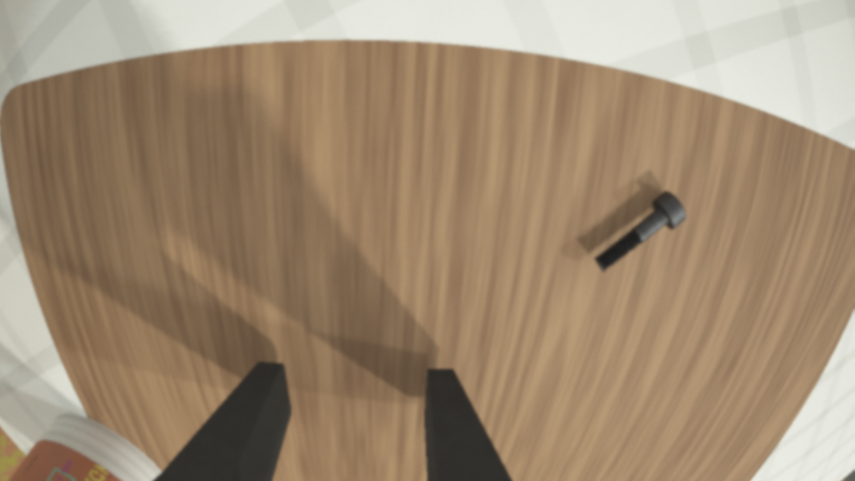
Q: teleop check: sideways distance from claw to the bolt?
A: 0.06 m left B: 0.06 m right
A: B
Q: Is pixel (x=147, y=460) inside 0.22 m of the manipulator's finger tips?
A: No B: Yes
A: B
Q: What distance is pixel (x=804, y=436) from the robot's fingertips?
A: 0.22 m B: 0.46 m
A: A
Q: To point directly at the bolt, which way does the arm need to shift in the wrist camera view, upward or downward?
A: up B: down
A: A
